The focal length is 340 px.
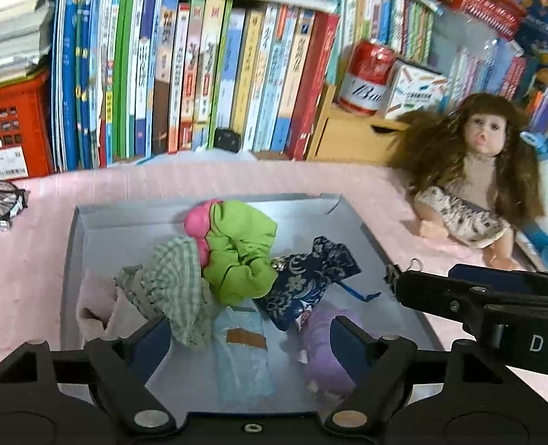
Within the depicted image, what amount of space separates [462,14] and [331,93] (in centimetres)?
29.4

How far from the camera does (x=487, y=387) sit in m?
0.06

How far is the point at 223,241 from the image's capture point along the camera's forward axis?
0.28 metres

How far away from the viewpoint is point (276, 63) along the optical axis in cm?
42.6

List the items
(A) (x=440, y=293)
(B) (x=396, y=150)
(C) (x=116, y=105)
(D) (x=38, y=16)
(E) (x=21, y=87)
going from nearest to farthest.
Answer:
(A) (x=440, y=293) → (D) (x=38, y=16) → (E) (x=21, y=87) → (C) (x=116, y=105) → (B) (x=396, y=150)

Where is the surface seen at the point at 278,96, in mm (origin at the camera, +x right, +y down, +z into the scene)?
(8, -183, 467)

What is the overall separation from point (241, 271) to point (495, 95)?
1.444 feet

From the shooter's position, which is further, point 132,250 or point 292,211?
point 292,211

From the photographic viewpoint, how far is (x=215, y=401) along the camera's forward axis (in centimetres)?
21.0

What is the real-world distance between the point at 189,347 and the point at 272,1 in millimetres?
392

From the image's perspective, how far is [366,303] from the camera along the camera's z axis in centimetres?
30.3

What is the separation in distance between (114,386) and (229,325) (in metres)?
0.19

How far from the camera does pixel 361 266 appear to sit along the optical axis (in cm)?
34.5

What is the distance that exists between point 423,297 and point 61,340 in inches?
8.78

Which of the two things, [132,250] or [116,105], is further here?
[116,105]

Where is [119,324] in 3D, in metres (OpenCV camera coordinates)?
(-0.091, 0.060, 0.179)

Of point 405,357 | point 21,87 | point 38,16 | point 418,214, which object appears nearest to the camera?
point 405,357

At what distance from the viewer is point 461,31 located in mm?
435

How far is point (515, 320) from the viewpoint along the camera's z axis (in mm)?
95

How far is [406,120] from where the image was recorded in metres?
0.52

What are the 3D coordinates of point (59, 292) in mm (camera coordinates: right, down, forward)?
(-185, 59, 247)

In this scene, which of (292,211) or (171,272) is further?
(292,211)

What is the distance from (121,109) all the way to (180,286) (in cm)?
27.6
